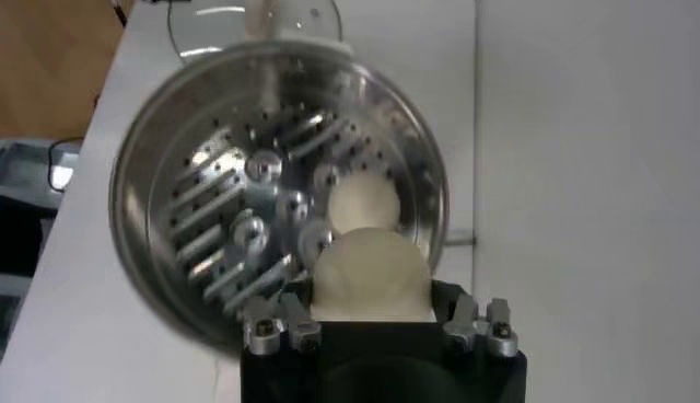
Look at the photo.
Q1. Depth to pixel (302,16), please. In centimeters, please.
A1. I'd say 63.1 cm.

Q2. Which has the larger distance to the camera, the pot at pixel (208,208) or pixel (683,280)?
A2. The pot at pixel (208,208) is further.

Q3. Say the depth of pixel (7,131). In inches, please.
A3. Looks like 47.0 in.

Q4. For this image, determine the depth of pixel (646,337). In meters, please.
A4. Somewhere near 0.298 m.

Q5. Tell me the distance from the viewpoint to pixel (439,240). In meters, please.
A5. 0.338 m.

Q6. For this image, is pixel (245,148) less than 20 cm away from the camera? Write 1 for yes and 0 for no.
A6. 0

